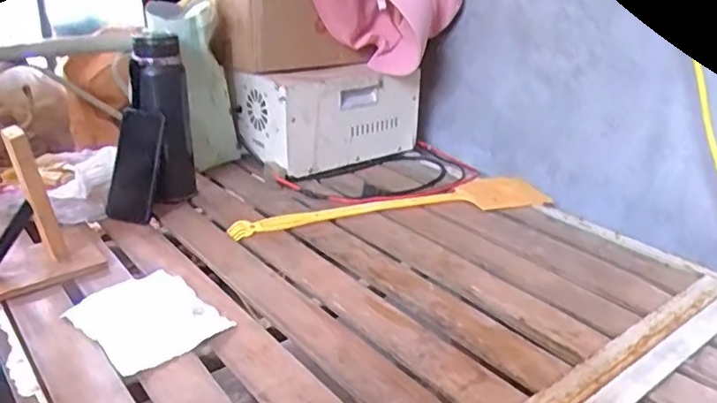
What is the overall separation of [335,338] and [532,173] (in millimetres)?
595

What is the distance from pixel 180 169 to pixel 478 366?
0.61m

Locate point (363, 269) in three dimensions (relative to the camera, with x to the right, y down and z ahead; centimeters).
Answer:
(0.6, 9.0, 79.1)

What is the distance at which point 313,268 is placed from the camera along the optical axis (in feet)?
2.56

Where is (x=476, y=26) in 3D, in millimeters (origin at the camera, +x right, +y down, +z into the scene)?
(219, -326, 1104)

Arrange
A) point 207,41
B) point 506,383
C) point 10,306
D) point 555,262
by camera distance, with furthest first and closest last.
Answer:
point 207,41, point 555,262, point 10,306, point 506,383

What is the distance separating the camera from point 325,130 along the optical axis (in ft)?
3.38

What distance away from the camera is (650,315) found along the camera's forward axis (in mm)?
698

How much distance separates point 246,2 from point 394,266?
1.726 ft

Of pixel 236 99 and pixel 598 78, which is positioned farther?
pixel 236 99

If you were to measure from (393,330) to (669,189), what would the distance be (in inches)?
20.24

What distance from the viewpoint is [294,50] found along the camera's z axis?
3.462ft

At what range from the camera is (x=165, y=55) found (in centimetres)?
89.0

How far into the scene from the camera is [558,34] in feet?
3.20

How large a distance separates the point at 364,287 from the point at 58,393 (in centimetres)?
35.4

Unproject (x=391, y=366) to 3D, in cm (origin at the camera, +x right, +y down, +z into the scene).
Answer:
(3.4, 16.8, 60.4)

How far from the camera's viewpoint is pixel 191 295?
28.00 inches

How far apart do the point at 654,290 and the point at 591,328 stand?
0.13 metres

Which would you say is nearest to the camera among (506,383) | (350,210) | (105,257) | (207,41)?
(506,383)

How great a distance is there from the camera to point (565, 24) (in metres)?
0.96

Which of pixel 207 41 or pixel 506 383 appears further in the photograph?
pixel 207 41

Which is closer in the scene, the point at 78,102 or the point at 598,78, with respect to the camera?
the point at 598,78

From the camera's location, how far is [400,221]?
0.90 meters
